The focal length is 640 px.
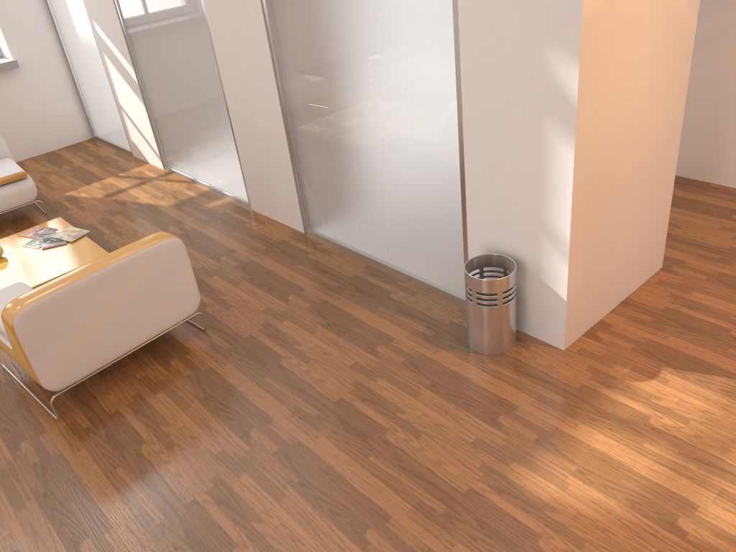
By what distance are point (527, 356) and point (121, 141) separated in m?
5.28

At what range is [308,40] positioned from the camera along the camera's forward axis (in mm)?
3661

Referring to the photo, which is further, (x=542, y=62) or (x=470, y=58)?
(x=470, y=58)

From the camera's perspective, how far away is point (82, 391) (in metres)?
3.35

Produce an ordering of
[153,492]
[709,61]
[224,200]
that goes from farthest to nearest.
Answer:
1. [224,200]
2. [709,61]
3. [153,492]

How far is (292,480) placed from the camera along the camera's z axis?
8.75 feet

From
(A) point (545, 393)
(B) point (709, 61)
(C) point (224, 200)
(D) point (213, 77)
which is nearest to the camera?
(A) point (545, 393)

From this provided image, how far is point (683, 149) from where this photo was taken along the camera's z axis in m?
4.59

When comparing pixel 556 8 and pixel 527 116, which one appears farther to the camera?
pixel 527 116

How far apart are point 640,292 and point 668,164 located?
70 centimetres

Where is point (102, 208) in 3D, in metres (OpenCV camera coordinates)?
(-2.29, -0.58, 5.49)

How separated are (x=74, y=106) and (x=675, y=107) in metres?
6.30

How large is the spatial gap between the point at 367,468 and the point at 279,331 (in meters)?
1.16

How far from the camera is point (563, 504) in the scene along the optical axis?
2.41 meters

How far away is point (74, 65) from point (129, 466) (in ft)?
17.9

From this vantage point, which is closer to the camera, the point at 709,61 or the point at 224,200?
the point at 709,61

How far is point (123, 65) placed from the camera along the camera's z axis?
5.77 m

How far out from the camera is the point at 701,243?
3875mm

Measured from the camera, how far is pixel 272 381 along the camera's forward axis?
3.23 meters

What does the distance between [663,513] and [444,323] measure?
1459 millimetres

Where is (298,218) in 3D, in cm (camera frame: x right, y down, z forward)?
(-50, -42, 459)

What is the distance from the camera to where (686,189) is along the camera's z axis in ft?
14.8

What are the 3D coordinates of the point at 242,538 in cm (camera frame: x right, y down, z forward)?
(-48, 101, 245)
